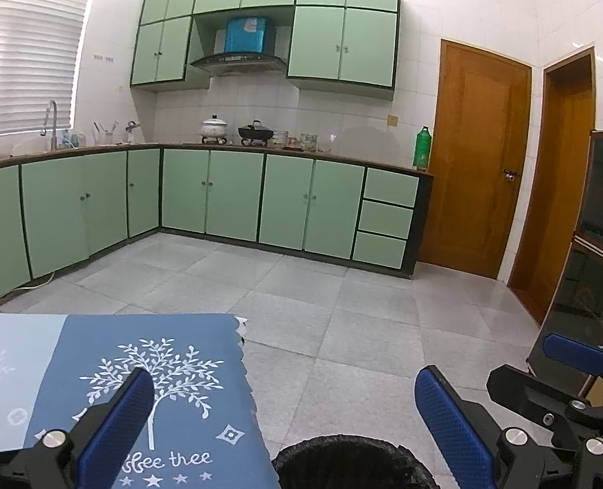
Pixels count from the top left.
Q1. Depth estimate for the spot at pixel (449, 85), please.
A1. Roughly 2.269 m.

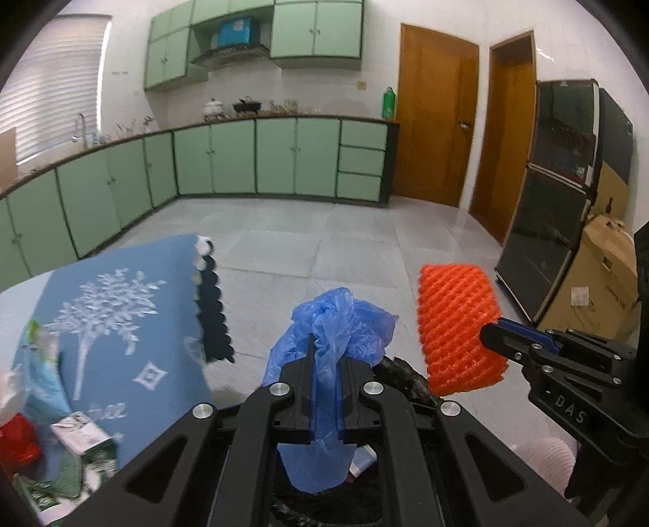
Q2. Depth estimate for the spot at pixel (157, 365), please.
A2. Roughly 0.171 m.

